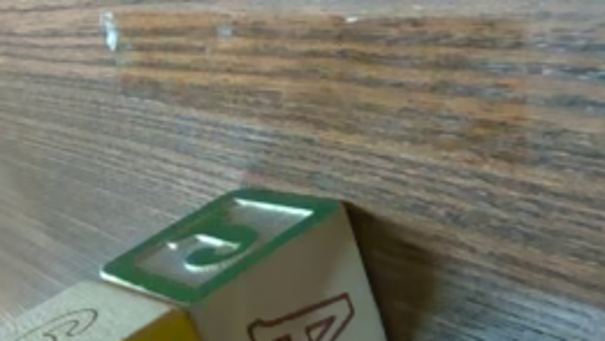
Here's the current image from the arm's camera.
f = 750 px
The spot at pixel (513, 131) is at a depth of 85 mm.
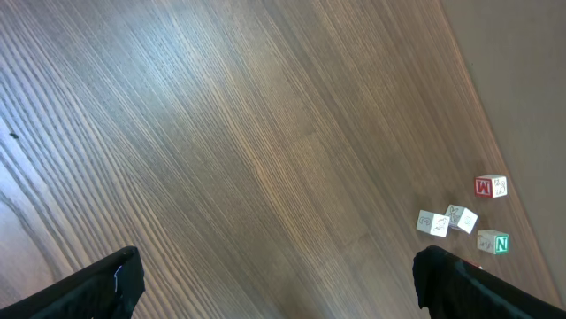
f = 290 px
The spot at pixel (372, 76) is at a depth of 410 mm.
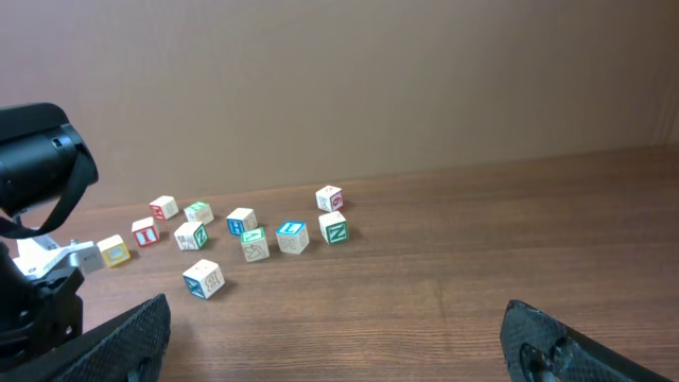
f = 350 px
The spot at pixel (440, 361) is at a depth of 279 mm.
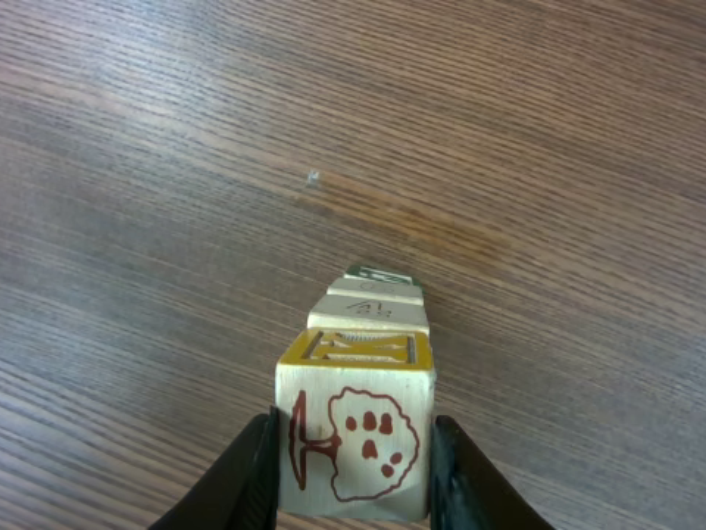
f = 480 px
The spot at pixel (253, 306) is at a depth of 214 mm.
